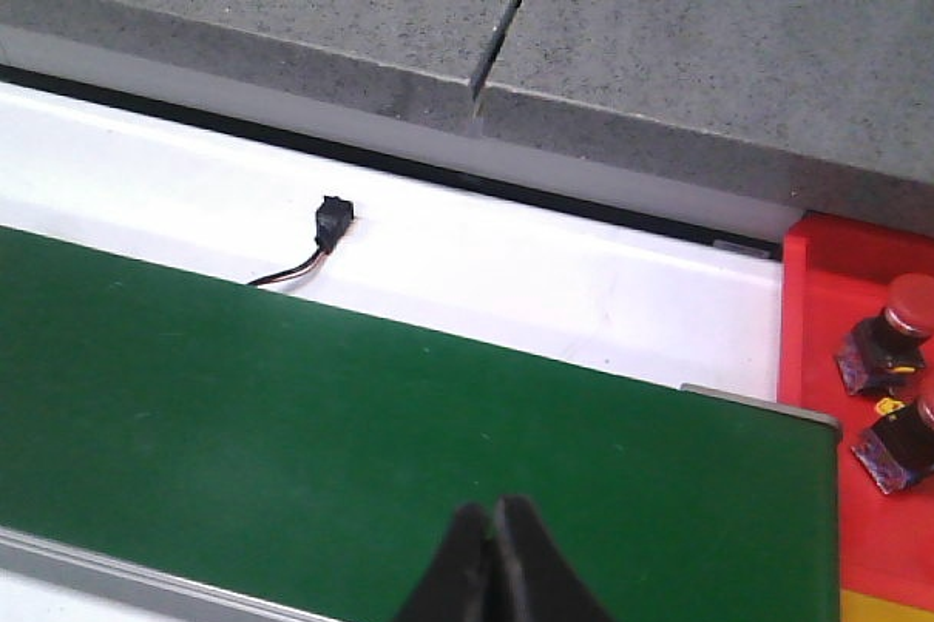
(1) In normalised coordinates running from -1 at the right edge to +1 at the left edge, is the red button at column 922, row 301's horizontal coordinate positive or negative? Format: JSON
Solution: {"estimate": "negative"}
(2) One statement says the red button at column 922, row 301 is right of the image centre; another says it is left. Which should be accepted, the first or the second? Format: JSON
Solution: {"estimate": "the first"}
